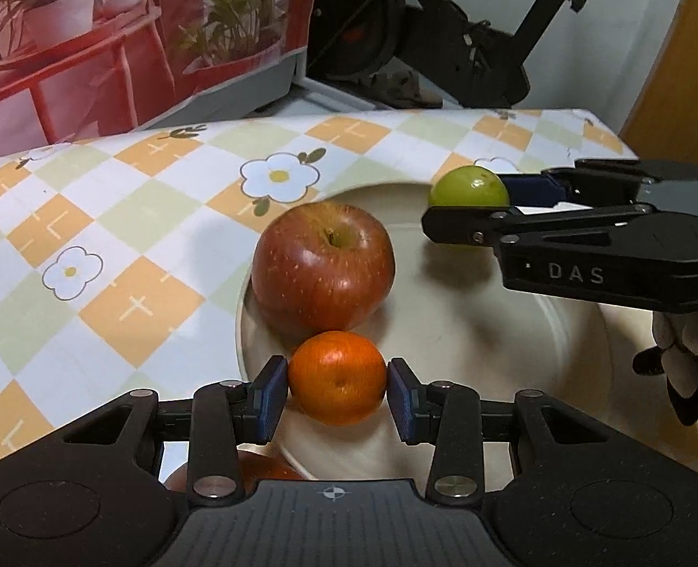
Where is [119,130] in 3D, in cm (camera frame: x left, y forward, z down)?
(47.8, 71.4, -31.8)

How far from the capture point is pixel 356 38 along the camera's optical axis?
1.074 m

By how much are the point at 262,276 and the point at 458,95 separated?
110.3 cm

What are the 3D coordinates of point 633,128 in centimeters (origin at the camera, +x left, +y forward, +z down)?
(-53.4, 58.3, -28.2)

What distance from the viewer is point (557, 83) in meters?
1.082

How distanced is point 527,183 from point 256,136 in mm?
210

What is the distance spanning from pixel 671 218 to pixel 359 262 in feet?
0.438

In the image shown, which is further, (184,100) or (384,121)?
(184,100)

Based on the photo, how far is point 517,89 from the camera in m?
0.975

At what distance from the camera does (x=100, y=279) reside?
21.0cm

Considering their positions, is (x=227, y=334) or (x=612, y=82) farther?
(x=612, y=82)

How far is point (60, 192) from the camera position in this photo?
248mm

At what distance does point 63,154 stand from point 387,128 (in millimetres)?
288

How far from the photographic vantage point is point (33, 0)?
1.241ft

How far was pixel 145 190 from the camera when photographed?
258 mm

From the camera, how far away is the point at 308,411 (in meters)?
0.147

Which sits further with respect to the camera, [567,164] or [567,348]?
[567,164]
